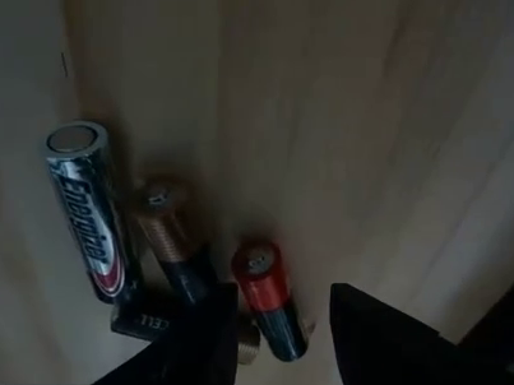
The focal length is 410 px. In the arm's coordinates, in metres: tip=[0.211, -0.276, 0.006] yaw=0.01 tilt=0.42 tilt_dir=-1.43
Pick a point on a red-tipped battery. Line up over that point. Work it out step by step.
Red-tipped battery: at (259, 272)
Spot straight below the gripper: (277, 278)
Error right in the picture ≈ -0.005 m
Error up in the picture ≈ 0.003 m
Picture right, in the arm's axes = (cos(yaw), sin(yaw)) = (cos(0.01), sin(0.01)) = (1.000, 0.010)
Picture up, in the arm's axes = (-sin(yaw), cos(yaw)) = (-0.010, 1.000)
Move = error right * picture right + error up * picture up = -0.005 * (1.000, 0.010) + 0.003 * (-0.010, 1.000) = (-0.005, 0.003) m
Goal = tip + move = (0.211, -0.276) + (-0.005, 0.003) = (0.206, -0.273) m
Distance to move = sqrt((-0.005)^2 + 0.003^2) = 0.006 m
Lined up before moving (within 0.02 m)? 0.006 < 0.02, so yes
